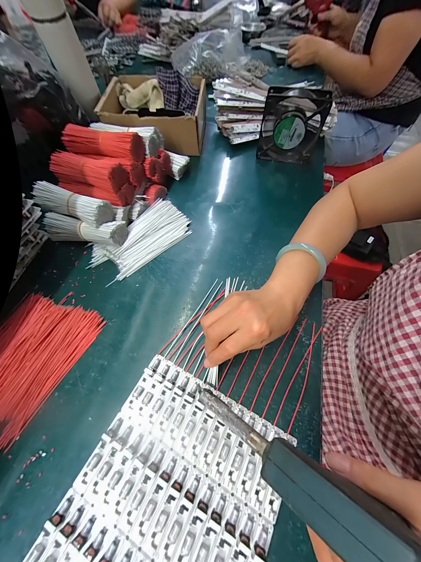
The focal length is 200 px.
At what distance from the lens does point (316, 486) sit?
12.1cm

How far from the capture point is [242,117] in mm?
490

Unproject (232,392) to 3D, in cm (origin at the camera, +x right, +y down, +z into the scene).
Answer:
(2.7, 13.8, 25.0)

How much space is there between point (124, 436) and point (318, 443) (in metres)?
0.217

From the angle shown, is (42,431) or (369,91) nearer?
(42,431)

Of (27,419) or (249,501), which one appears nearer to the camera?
(249,501)

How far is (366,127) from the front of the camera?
0.710 m

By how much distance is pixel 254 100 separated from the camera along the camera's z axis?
484mm

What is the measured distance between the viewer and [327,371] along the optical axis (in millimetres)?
305

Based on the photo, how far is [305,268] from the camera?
0.866 feet

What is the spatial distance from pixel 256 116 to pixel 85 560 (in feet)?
2.505

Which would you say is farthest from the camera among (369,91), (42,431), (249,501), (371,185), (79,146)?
(369,91)

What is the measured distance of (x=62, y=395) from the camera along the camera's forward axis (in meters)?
0.251

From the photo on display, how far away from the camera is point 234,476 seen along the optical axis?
21.2 centimetres

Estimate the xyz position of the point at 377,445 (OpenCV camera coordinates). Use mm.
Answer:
(205, 202, 247)

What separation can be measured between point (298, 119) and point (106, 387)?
1.817 ft

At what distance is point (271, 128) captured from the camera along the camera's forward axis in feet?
1.597

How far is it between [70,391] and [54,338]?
0.076 meters

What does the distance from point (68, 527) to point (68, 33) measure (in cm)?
74.0

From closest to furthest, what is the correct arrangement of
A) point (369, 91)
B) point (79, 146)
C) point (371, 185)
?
point (371, 185), point (79, 146), point (369, 91)

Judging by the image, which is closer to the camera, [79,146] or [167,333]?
[167,333]

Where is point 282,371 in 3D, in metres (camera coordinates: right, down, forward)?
(0.093, 0.116, 0.259)

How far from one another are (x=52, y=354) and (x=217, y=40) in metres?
1.020
